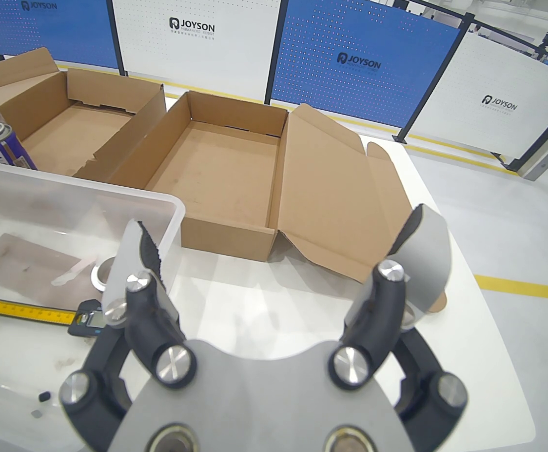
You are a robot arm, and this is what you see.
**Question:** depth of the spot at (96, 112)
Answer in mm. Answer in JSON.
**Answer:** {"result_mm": 447}

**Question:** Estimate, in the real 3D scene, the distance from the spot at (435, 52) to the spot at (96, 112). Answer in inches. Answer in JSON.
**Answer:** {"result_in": 98.6}

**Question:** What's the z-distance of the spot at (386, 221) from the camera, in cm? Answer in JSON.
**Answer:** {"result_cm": 39.7}

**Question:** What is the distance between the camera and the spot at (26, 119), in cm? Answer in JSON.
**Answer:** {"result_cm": 36.2}

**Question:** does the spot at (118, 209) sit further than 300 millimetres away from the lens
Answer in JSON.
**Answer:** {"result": false}

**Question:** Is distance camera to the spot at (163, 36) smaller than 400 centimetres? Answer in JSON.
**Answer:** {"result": true}

